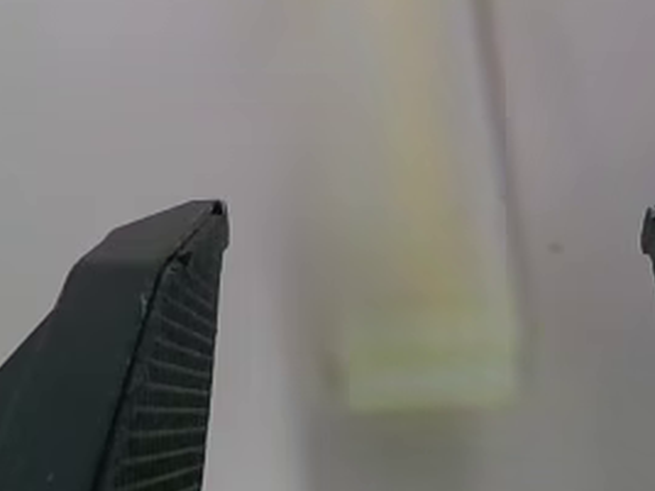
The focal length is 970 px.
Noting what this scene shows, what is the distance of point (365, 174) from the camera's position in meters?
0.15

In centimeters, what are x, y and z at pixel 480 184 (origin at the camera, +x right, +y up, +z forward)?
(2.3, 1.0, 14.8)

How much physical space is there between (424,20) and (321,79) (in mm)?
21

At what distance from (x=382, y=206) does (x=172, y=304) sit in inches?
2.82

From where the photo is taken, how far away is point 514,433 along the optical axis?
0.13 metres

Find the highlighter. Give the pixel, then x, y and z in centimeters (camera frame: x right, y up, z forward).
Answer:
[409,96], at (1.3, 2.4, 15.2)

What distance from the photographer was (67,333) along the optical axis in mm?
71

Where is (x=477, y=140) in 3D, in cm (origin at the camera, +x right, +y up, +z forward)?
(2.4, 1.7, 15.1)

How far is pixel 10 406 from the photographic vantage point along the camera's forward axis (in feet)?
0.22

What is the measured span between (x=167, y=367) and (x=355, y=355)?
63mm

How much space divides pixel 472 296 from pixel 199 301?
0.208 ft

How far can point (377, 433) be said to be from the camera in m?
0.13

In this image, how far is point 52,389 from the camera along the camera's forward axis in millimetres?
67

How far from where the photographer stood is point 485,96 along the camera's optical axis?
155 millimetres

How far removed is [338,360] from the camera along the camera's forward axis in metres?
0.14
